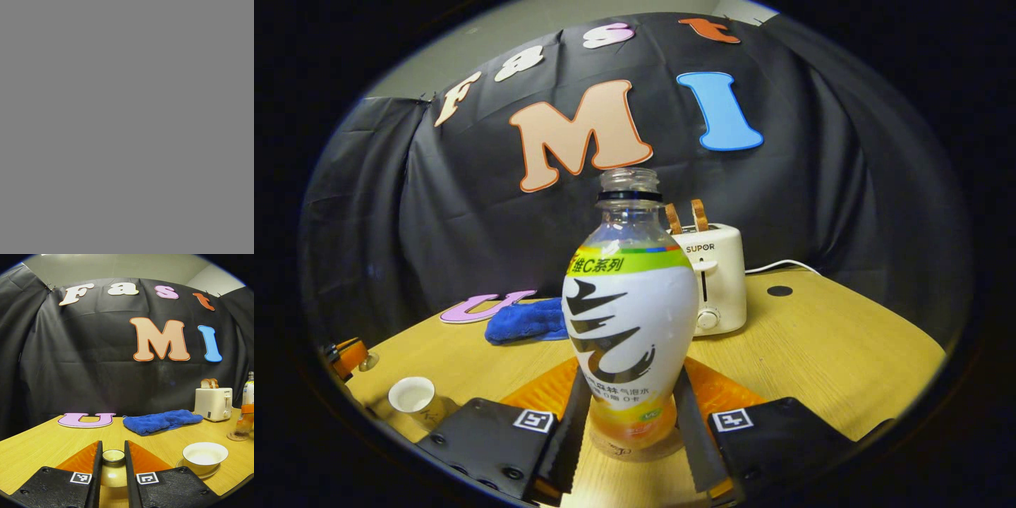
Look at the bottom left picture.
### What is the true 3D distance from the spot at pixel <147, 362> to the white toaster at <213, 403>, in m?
The distance is about 0.521 m.

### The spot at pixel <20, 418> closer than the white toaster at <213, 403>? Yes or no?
no

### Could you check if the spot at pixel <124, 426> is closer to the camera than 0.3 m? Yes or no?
no

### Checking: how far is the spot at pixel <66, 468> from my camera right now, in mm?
69 mm from the camera.

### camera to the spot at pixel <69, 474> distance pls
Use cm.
Maybe 5.6 cm.

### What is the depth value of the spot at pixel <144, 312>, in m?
The spot at pixel <144, 312> sits about 0.863 m away.

